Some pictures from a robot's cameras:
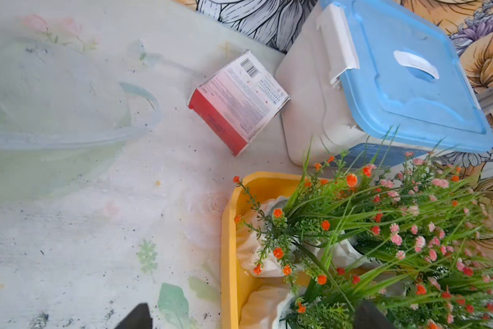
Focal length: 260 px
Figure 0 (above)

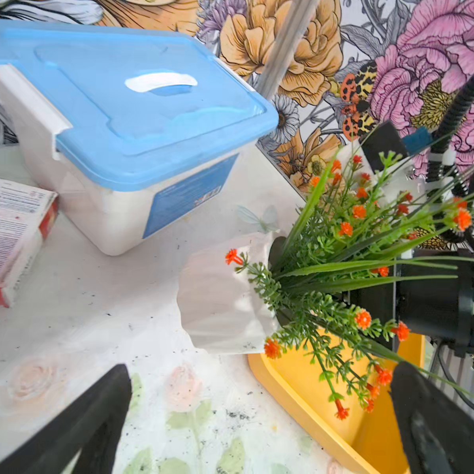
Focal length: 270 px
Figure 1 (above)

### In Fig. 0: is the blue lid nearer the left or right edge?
Right.

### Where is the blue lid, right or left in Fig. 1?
Left.

